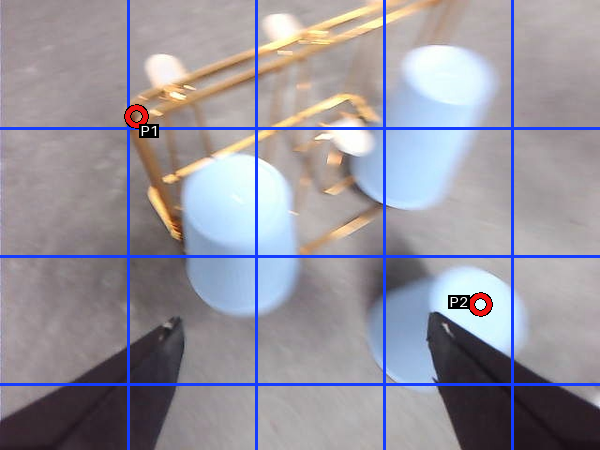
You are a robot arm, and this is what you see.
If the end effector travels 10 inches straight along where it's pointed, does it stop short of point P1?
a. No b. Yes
a
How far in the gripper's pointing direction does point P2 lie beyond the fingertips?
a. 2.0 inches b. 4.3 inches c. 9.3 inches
b
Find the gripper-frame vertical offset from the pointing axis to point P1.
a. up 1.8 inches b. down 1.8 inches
a
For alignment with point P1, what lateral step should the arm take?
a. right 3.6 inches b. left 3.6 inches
b
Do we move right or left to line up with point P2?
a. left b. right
b
